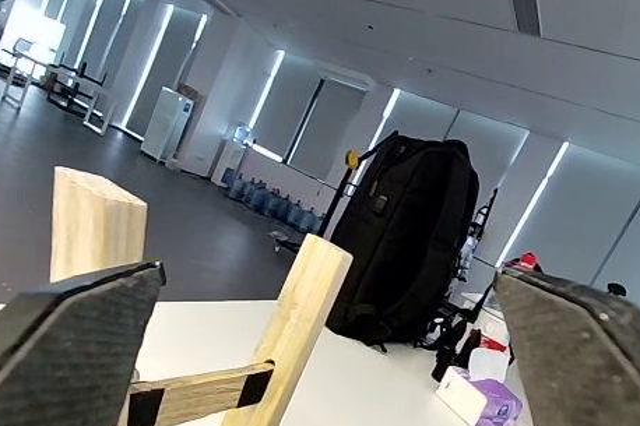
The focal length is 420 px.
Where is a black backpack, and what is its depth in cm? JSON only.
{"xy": [403, 224], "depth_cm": 84.1}
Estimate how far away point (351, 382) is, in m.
0.69
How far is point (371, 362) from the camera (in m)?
0.81
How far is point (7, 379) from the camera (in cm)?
5.2
